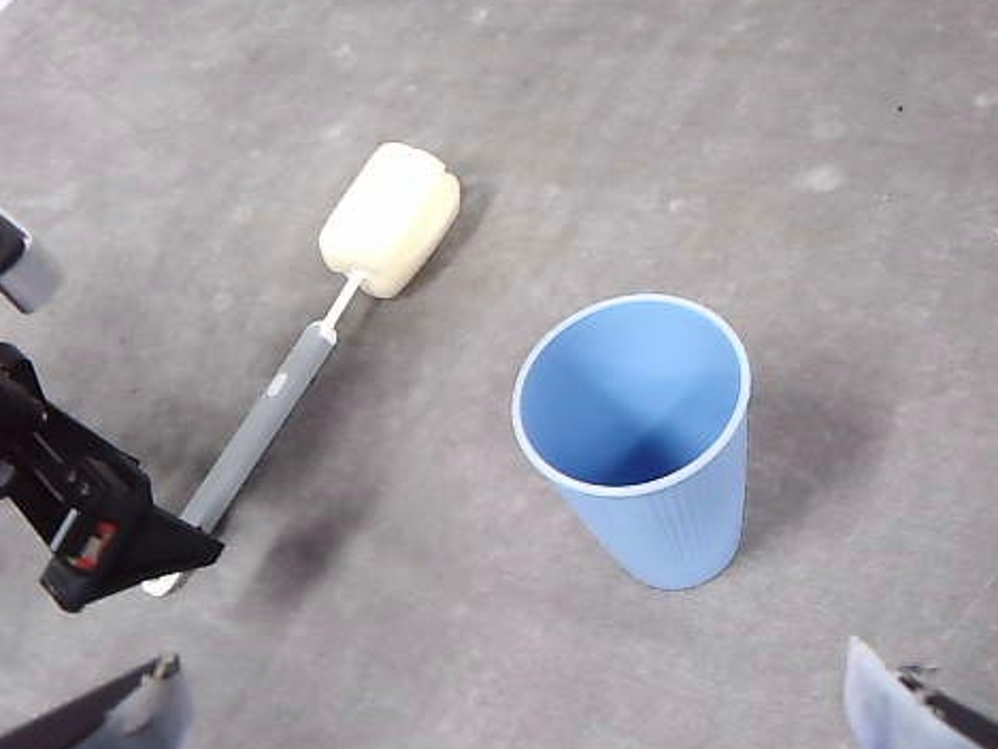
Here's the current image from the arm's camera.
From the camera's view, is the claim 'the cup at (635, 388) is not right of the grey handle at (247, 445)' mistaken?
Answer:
yes
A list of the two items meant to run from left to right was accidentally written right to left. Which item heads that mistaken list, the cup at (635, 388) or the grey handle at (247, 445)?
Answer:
the cup
